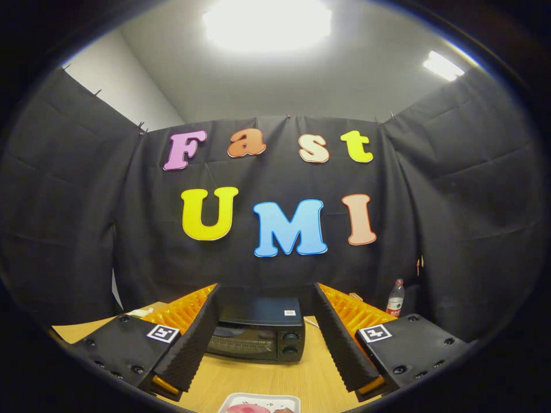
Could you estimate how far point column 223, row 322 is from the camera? Roughly 344 mm from the viewpoint.
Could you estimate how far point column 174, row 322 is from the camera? Roughly 73 mm from the viewpoint.
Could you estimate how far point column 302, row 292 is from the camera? Roughly 790 mm from the viewpoint.
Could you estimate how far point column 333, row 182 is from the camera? Roughly 970 mm from the viewpoint.
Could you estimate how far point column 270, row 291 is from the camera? Roughly 788 mm from the viewpoint.
